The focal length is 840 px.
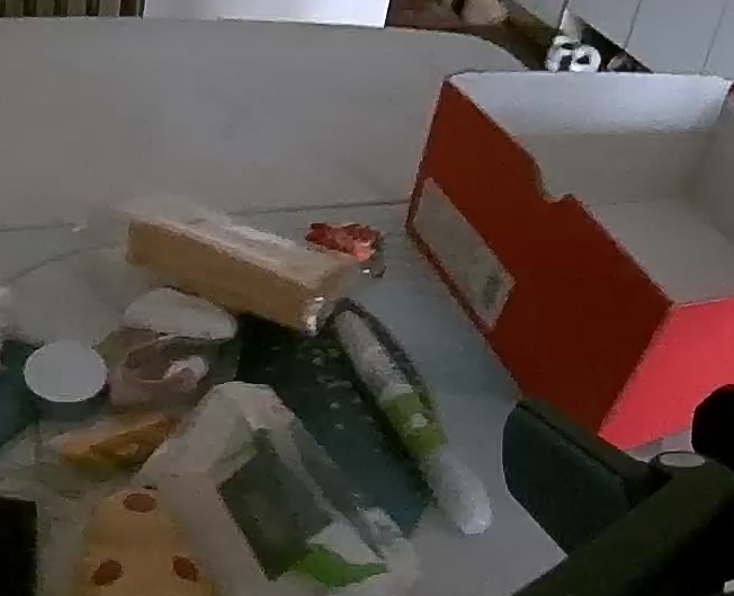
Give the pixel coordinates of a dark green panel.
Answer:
[283, 499]

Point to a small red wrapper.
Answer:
[341, 237]

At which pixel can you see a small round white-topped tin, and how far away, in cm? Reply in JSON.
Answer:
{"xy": [65, 375], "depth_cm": 37.0}

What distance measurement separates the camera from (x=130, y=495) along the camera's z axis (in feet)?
0.975

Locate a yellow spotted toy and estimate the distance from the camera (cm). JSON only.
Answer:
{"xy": [144, 567], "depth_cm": 27.3}

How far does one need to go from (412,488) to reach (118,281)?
19.4cm

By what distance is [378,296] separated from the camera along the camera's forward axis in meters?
0.490

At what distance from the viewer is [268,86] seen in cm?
65.6

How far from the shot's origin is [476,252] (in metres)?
0.477

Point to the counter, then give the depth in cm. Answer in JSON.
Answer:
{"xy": [18, 99], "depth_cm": 56.2}

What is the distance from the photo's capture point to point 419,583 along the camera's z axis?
1.142 feet

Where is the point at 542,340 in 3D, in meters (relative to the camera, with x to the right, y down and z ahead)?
(0.092, 0.023, 0.434)

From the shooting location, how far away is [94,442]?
33.9 cm

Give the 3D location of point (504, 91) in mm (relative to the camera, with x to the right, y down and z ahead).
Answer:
(87, -124, 505)

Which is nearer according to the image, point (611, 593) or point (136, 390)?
point (611, 593)

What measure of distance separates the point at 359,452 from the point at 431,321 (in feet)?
0.372

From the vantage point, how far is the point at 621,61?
2.669 meters

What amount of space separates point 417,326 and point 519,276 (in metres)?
0.067

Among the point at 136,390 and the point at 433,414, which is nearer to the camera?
the point at 136,390

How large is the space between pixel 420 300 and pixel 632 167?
0.227 metres

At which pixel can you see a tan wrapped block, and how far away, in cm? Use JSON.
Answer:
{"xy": [232, 265], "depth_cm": 40.3}

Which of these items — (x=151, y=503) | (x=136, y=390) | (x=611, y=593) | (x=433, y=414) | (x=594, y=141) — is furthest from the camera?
(x=594, y=141)

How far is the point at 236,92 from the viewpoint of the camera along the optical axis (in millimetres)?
636
